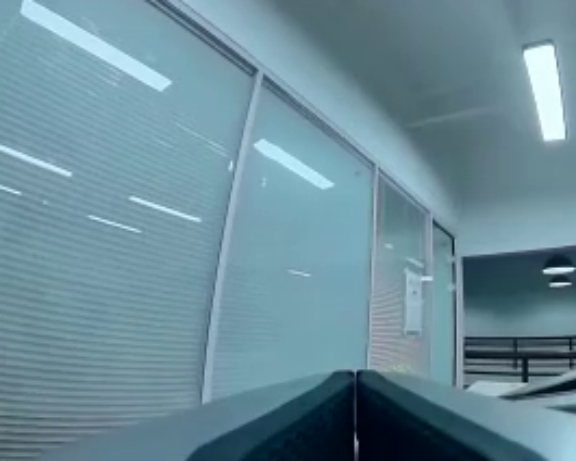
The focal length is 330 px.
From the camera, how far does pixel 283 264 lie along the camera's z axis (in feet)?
4.976

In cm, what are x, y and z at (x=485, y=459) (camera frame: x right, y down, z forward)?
(4.1, 5.2, 5.5)

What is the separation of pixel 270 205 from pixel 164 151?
0.529 m

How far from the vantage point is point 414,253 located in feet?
8.587

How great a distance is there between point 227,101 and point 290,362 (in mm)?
1183

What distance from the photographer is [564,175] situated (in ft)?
9.934

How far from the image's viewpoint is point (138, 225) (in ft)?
3.476

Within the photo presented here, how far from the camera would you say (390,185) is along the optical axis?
7.960 feet

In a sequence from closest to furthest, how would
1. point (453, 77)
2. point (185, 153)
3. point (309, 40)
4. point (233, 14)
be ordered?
point (185, 153) → point (233, 14) → point (309, 40) → point (453, 77)

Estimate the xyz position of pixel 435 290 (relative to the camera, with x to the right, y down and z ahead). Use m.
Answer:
(1.446, 0.611, 3.009)

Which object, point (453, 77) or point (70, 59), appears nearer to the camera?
point (70, 59)

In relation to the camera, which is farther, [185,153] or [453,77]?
[453,77]

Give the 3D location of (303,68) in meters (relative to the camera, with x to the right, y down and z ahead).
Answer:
(0.063, -0.926, 1.768)

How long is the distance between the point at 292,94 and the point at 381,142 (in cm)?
104.5

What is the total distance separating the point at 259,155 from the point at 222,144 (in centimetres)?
19.8

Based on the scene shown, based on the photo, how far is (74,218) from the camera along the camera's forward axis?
91.8 centimetres

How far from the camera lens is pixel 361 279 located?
1.979 m

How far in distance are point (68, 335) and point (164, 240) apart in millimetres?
420

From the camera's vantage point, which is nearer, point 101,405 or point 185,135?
point 101,405

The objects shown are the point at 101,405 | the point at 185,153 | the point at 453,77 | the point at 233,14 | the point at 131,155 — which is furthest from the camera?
the point at 453,77

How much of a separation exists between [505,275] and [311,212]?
17.217 feet

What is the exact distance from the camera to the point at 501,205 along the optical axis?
3.503 meters

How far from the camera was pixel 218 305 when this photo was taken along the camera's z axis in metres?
1.232
